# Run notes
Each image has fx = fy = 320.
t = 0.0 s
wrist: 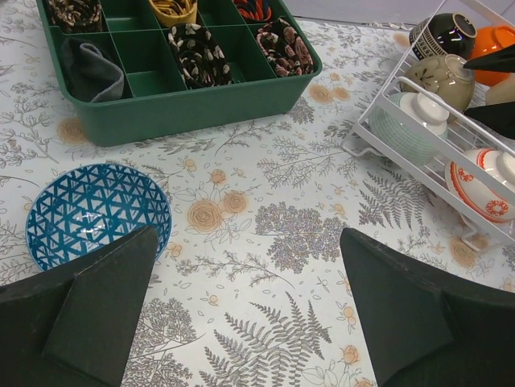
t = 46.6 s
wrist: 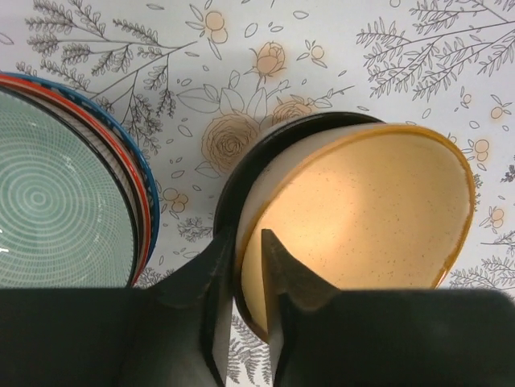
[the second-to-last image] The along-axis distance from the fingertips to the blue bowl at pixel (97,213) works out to 108 mm.
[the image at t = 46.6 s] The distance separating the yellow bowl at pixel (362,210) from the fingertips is 59 mm.
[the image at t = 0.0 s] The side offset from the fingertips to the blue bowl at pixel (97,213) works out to 155 mm to the left.
